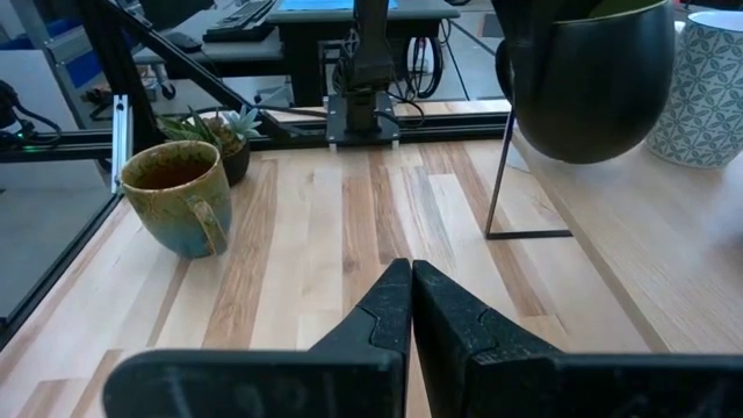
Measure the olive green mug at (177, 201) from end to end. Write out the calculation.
Real span ≈ 14.2 cm
Opposite edges: (167, 142), (187, 257)
Span in the image = sqrt((187 - 167)^2 + (257 - 142)^2) = 117 px
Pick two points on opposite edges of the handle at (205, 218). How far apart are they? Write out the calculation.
Real span ≈ 6.4 cm
Opposite edges: (196, 197), (221, 252)
Span in the image = sqrt((221 - 196)^2 + (252 - 197)^2) = 60 px
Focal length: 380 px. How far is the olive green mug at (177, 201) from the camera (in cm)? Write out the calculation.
Distance from the camera = focal length * real span / span in the image = 380 * 14.2 / 117 = 46.1 cm
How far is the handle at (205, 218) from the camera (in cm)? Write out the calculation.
Distance from the camera = focal length * real span / span in the image = 380 * 6.4 / 60 = 40.5 cm
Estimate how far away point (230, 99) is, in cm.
63.9
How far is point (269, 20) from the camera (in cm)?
101.0
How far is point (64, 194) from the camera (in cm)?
237.2
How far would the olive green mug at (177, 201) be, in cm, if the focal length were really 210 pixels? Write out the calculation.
Distance from the camera = focal length * real span / span in the image = 210 * 14.2 / 117 = 25.5 cm
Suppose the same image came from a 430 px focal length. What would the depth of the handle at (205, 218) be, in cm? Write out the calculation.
Distance from the camera = focal length * real span / span in the image = 430 * 6.4 / 60 = 45.9 cm
